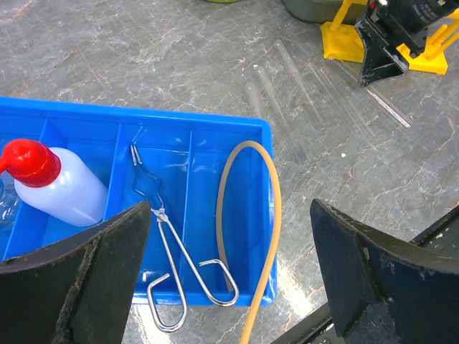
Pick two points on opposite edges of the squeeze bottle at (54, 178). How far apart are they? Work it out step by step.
Physical span ≈ 5.7 cm
Edges: (40, 209), (68, 150)
Apparent span = √((68 - 40)² + (209 - 150)²) = 65 px
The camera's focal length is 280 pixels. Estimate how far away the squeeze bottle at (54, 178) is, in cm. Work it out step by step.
Depth = focal length × physical span / apparent span = 280 × 5.7 / 65 = 24.6 cm
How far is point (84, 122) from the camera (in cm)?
31.9
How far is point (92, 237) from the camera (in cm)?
9.4
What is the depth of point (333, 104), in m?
0.46
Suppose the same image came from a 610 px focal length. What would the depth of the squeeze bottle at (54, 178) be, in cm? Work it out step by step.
Depth = focal length × physical span / apparent span = 610 × 5.7 / 65 = 53.5 cm
